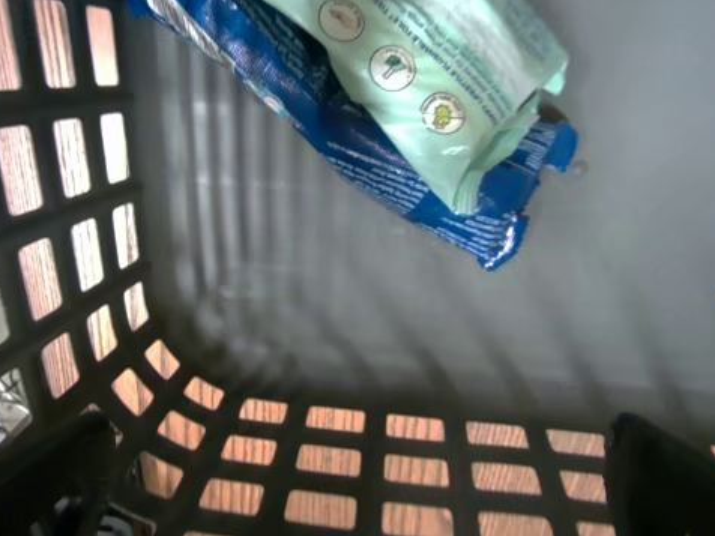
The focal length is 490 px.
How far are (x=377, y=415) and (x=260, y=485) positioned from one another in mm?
65

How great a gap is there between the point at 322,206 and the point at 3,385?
5.27 inches

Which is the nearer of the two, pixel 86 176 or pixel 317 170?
pixel 86 176

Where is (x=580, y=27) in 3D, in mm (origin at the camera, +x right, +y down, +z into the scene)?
(85, -92, 185)

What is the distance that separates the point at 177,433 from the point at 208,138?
12.8 cm

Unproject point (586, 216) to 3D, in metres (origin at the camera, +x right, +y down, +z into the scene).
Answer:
(0.098, -0.022, 0.210)

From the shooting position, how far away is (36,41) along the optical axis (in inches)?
5.86

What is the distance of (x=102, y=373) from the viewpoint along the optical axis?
0.629ft

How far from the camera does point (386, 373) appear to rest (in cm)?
24.2

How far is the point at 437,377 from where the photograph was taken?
0.241m

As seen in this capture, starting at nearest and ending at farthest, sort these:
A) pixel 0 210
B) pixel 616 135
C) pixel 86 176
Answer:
pixel 0 210 → pixel 86 176 → pixel 616 135

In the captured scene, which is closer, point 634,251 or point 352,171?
point 352,171

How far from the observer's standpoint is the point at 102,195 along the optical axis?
187mm

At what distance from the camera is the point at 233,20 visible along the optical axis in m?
0.145

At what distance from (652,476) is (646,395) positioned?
0.186 m

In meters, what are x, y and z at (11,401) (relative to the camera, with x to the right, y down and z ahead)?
(-0.111, 0.043, 0.153)

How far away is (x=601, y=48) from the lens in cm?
18.7

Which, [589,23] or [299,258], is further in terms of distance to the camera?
[299,258]

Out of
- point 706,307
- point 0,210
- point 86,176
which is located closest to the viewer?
point 0,210

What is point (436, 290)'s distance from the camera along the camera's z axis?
0.228 meters

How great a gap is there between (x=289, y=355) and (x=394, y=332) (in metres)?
0.054

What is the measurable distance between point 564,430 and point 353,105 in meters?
0.183

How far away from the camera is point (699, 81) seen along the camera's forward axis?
0.188 metres
